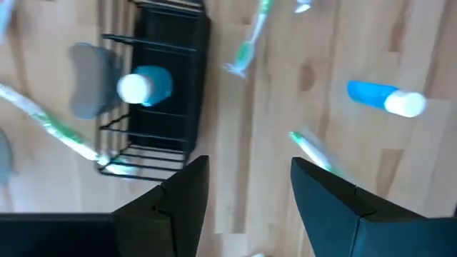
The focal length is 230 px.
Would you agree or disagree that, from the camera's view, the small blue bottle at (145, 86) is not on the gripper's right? Agree.
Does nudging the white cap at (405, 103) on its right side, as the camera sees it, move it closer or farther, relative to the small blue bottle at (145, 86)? Closer.
